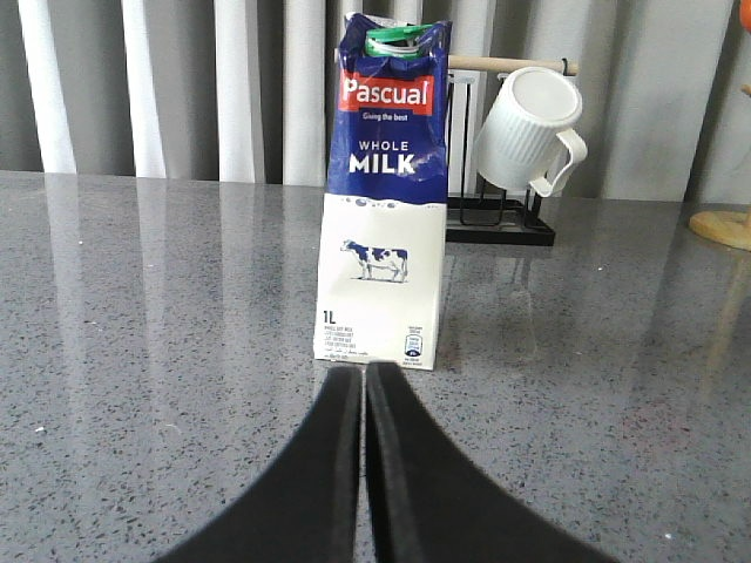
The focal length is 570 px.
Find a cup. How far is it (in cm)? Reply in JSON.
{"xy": [535, 110], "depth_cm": 52.6}
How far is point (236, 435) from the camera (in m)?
0.288
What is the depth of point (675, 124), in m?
0.769
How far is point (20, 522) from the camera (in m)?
0.233
